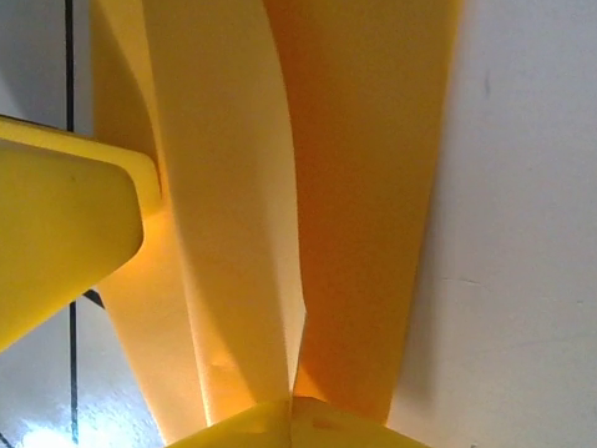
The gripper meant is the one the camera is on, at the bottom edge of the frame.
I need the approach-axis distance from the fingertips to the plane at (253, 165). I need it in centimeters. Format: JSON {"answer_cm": 2.3}
